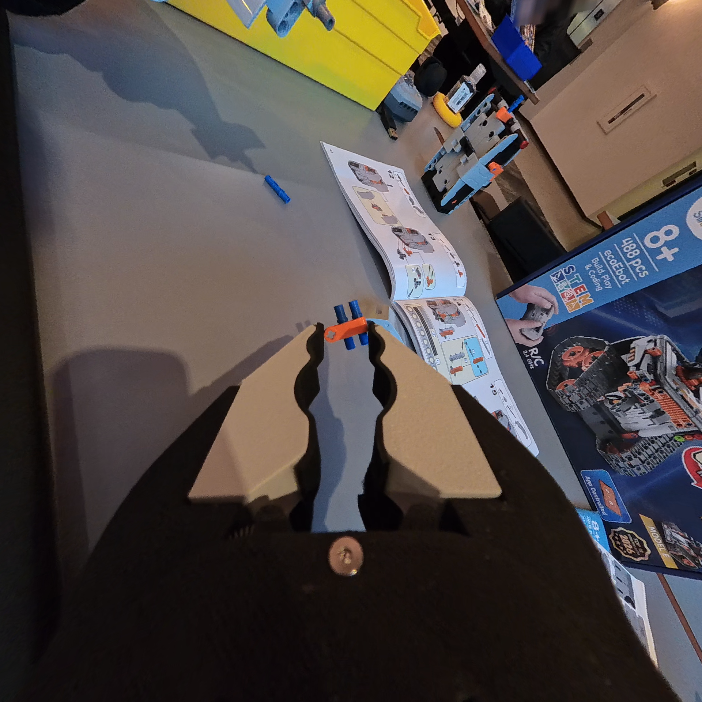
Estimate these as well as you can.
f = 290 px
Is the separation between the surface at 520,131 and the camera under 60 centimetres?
Yes

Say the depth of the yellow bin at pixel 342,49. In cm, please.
Approx. 31.0 centimetres

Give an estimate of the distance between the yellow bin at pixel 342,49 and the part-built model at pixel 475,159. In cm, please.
Approx. 18.2 centimetres

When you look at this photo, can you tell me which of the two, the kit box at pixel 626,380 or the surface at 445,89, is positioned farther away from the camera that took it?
The surface at 445,89

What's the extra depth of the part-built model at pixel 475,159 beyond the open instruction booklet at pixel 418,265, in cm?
Approx. 5.1 centimetres

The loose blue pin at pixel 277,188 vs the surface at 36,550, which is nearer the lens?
The surface at 36,550

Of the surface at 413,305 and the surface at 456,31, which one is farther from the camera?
The surface at 456,31

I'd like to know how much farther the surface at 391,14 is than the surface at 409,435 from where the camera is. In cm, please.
Approx. 21.5 centimetres

